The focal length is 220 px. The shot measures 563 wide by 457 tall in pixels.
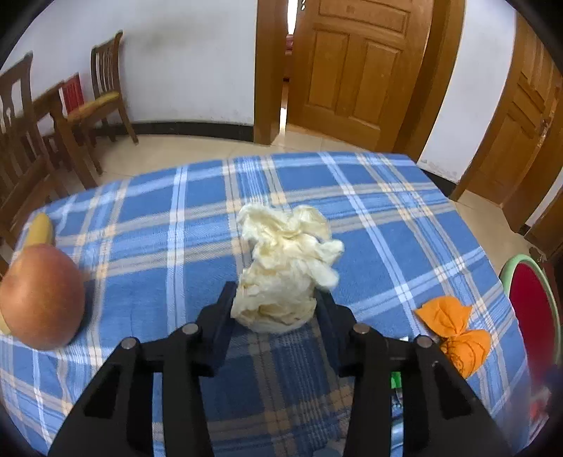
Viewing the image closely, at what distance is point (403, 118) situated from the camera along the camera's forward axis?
40.58 inches

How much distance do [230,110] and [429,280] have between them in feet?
4.31

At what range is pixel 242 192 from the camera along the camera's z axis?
0.590 ft

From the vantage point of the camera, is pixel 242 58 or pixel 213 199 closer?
pixel 213 199

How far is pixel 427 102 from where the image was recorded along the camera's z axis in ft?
2.47

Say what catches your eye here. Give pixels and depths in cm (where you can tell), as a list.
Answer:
- crumpled cream paper wad (285, 266): 9.6 cm
- blue checked cloth (158, 218): 15.6 cm
- banana (40, 230)
- apple (40, 299)
- orange paper wad (454, 333)

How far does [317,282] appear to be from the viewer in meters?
0.10

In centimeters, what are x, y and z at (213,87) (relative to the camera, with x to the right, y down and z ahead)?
(-38.2, -84.4, 101.0)

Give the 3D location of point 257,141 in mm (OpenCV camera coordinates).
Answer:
(-134, -559, 1249)

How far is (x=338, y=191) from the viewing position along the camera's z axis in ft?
0.63

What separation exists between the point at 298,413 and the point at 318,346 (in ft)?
0.14

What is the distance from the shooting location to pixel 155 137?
1.33 m

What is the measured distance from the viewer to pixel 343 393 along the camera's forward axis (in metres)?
0.09

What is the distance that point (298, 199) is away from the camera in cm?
17.9

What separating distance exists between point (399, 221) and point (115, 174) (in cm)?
154.2

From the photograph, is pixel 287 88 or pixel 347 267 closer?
pixel 347 267

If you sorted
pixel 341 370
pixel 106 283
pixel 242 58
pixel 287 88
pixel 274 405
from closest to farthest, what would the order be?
pixel 341 370 → pixel 274 405 → pixel 106 283 → pixel 242 58 → pixel 287 88

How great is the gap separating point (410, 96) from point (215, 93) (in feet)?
3.78
